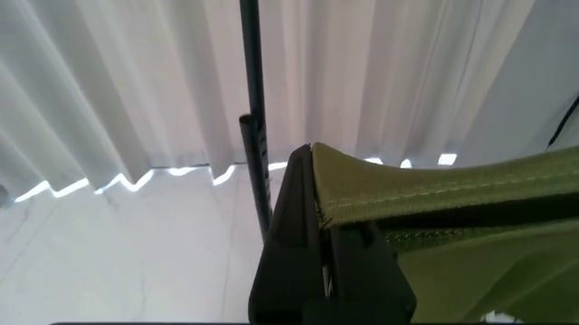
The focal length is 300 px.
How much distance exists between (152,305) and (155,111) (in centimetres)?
71.9

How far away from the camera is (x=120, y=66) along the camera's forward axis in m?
1.05

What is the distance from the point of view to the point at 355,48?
1.02 m

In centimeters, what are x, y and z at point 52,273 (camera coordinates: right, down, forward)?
(-83.6, 38.8, 103.9)

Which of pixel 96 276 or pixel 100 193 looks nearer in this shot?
pixel 96 276

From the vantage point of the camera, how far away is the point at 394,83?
44.11 inches

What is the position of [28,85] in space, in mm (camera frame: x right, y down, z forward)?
(-910, -281, 1027)

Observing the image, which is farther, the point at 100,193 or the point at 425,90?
the point at 100,193

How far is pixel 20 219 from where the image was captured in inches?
47.77

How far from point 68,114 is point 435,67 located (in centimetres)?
139.6

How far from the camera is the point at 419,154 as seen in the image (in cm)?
133.4

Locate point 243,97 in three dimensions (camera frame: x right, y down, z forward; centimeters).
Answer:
(-16.7, -26.4, 114.7)

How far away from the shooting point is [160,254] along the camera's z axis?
1083mm

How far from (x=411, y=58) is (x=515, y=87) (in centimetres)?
50.4

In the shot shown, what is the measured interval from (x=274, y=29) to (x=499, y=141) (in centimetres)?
114.5

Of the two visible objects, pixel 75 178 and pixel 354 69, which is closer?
pixel 354 69

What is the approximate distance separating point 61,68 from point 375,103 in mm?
1154

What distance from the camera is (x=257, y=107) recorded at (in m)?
0.41

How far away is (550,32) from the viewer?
1032 millimetres

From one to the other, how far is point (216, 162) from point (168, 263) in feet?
1.50

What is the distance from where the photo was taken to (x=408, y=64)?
1.06 metres
